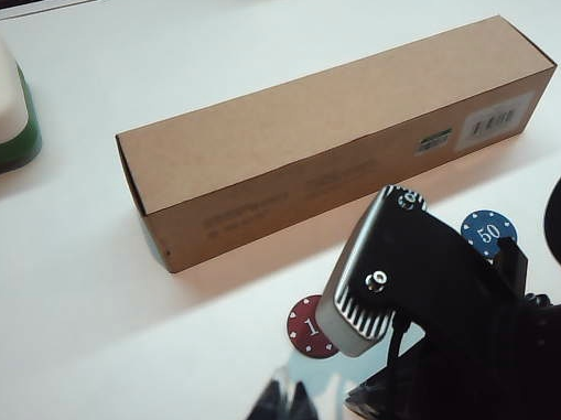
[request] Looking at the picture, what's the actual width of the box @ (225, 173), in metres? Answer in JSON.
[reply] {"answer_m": 0.090}
